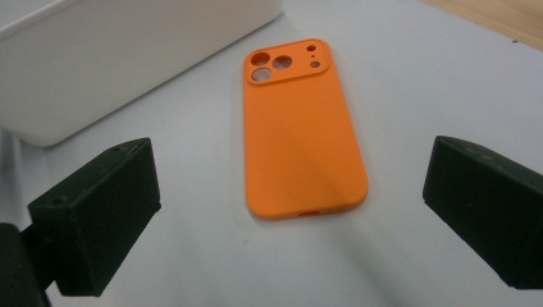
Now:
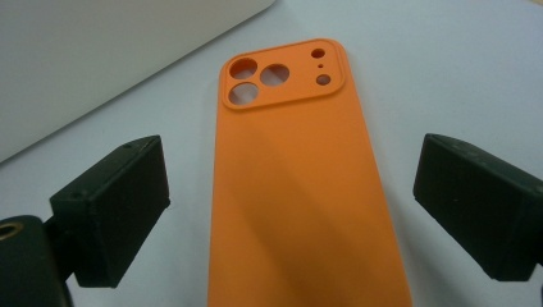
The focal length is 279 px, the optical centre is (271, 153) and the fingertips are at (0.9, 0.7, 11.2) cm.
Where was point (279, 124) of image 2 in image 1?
[286, 93]
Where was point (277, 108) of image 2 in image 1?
[284, 83]
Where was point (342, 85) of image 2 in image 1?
[327, 67]
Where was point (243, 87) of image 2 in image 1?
[261, 71]
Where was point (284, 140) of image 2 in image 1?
[290, 102]
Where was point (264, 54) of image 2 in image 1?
[274, 49]
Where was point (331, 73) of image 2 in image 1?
[320, 60]
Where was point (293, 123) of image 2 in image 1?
[296, 91]
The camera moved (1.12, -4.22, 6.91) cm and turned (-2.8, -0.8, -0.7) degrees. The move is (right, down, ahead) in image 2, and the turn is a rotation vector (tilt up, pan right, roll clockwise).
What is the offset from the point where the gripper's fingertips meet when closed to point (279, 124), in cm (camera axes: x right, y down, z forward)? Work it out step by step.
In image 1: (286, 93)
Lens distortion: small
Corrected for the turn = (286, 93) rotated by (2.8, 0.8, 0.7) degrees = (291, 79)
Parallax in y = 79 − 124 = -45 px
Pixels from centre = 79 − 153 = -74 px
Depth = (focal length × move down − pixels from centre × move ahead) / parallax = (279 × (-4.22) − (-74) × 6.91) / (-45) = (-1177.38 − (-511.34)) / (-45) = -666.04 / (-45) = 14.8 cm
Right of the camera = (x − centre x) × depth / focal length = (279 − 271) × 14.8 / 279 = 0.4 cm
Down from the camera = (y − centre y) × depth / focal length = (124 − 153) × 14.8 / 279 = -1.5 cm
From the fingertips = (right, down, depth) − fingertips = (0.4, -1.5, 14.8) − (0.9, 0.7, 11.2) = (-0.5, -2.2, 3.6) cm
Between the fingers? no
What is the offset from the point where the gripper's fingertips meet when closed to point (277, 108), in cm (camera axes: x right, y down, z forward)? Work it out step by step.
In image 1: (284, 83)
Lens distortion: small
Corrected for the turn = (284, 83) rotated by (2.8, 0.8, 0.7) degrees = (289, 68)
Parallax in y = 68 − 108 = -40 px
Pixels from centre = 68 − 153 = -85 px
Depth = (focal length × move down − pixels from centre × move ahead) / parallax = (279 × (-4.22) − (-85) × 6.91) / (-40) = (-1177.38 − (-587.35)) / (-40) = -590.03 / (-40) = 14.8 cm
Right of the camera = (x − centre x) × depth / focal length = (277 − 271) × 14.8 / 279 = 0.3 cm
Down from the camera = (y − centre y) × depth / focal length = (108 − 153) × 14.8 / 279 = -2.4 cm
From the fingertips = (right, down, depth) − fingertips = (0.3, -2.4, 14.8) − (0.9, 0.7, 11.2) = (-0.6, -3.1, 3.6) cm
Between the fingers? no
